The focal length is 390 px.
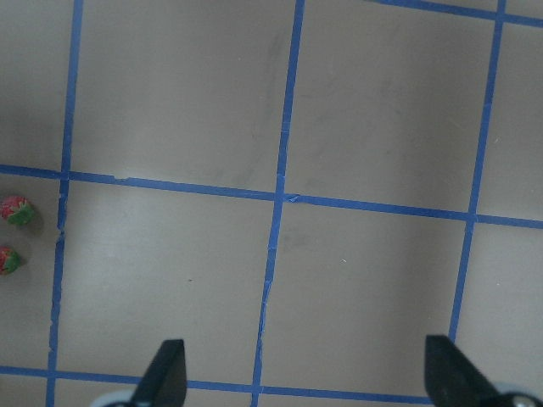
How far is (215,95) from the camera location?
0.446 meters

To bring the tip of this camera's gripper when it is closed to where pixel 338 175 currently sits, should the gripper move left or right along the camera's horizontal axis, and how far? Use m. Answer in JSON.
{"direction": "right", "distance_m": 0.065}

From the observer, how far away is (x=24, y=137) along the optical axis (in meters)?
0.436

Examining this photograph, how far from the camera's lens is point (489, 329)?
1.604 feet

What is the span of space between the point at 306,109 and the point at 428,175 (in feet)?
0.541

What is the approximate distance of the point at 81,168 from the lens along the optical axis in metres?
0.443

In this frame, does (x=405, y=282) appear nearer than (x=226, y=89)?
No

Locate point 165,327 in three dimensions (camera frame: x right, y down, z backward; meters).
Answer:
(-0.125, 0.144, -0.463)

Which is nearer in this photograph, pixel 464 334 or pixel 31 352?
pixel 31 352

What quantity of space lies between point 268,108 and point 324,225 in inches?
5.97

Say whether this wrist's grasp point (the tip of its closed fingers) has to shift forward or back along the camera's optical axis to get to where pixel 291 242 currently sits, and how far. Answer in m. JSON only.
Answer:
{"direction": "forward", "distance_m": 0.304}

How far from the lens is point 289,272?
46.8 centimetres

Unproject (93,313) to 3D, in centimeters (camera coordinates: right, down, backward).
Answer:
(-20.7, 12.6, -45.6)

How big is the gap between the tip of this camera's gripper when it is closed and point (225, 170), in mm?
316

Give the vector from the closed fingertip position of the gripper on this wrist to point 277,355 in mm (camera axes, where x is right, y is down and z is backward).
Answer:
(-6, 124, -314)

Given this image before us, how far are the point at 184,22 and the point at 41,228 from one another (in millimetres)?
283

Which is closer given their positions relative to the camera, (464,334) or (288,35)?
(288,35)

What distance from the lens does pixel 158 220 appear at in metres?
0.453

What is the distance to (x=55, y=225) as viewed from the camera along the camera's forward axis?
1.462ft

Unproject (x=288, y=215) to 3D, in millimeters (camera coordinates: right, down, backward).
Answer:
(19, 13, -462)

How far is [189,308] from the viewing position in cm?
46.3

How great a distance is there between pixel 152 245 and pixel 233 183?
11.8cm

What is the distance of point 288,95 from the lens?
45.1 centimetres

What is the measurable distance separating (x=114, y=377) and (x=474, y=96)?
540 mm

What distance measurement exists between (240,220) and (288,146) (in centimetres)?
10.3
